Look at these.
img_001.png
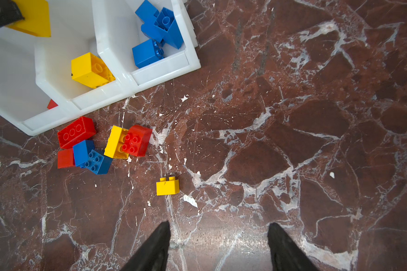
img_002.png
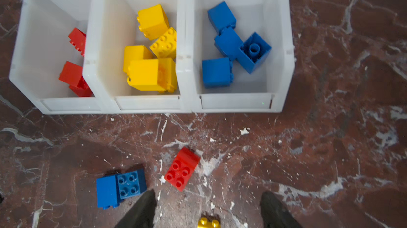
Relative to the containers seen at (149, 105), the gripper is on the right.
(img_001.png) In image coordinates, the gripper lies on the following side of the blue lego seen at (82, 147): right.
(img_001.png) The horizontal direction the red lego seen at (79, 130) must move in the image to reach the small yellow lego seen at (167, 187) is right.
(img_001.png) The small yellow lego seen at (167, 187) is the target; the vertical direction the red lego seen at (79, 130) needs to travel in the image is down.
